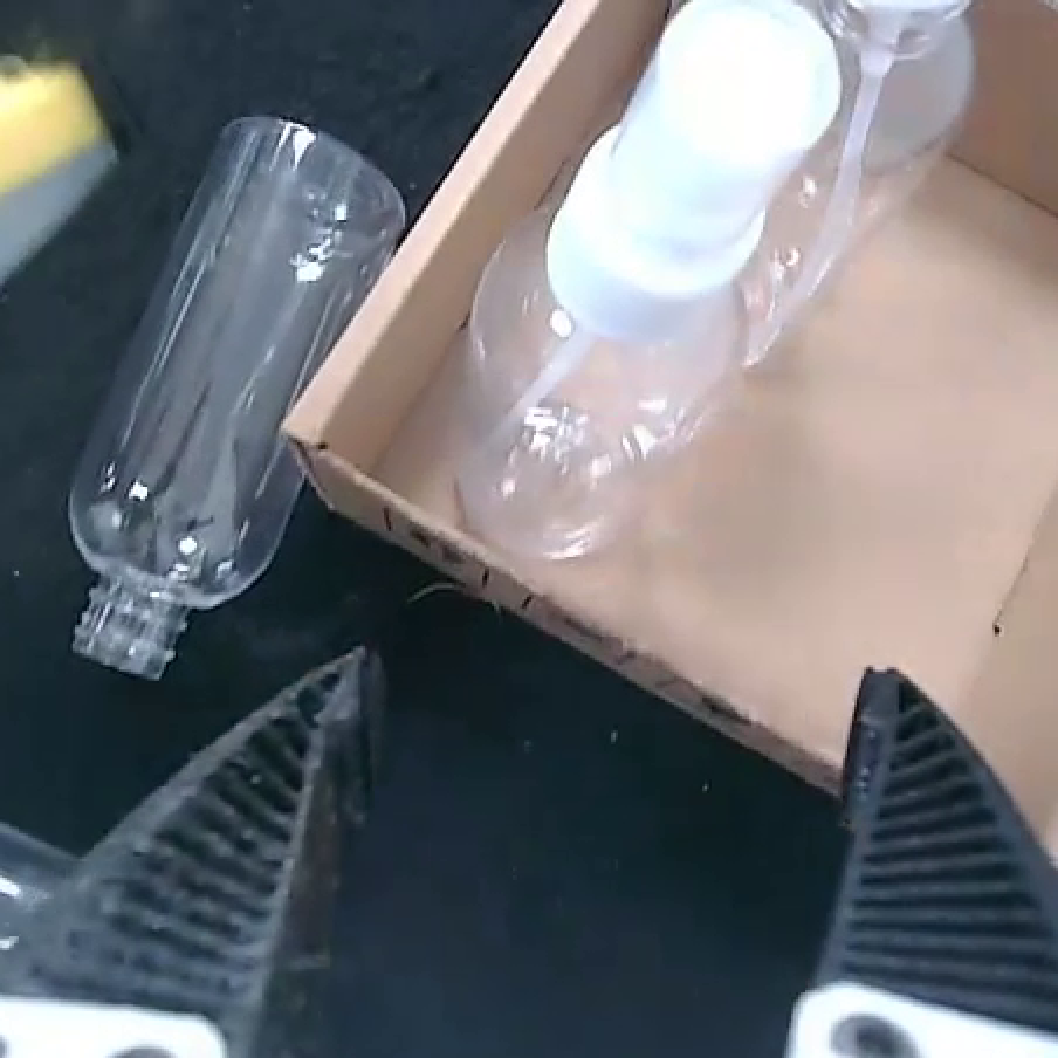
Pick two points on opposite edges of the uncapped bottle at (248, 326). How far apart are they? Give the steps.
True size ≈ 11.5 cm
Edges: (113, 669), (325, 133)
Size in the image = sqrt((325 - 113)^2 + (669 - 133)^2) = 576 px
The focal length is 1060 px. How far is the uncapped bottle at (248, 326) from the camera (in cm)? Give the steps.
Depth = focal length * true size / size in the image = 1060 * 11.5 / 576 = 21.2 cm
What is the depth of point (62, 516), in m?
0.234
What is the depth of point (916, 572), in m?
0.240
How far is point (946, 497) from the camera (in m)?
0.243
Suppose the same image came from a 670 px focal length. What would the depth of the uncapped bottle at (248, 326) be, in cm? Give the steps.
Depth = focal length * true size / size in the image = 670 * 11.5 / 576 = 13.4 cm
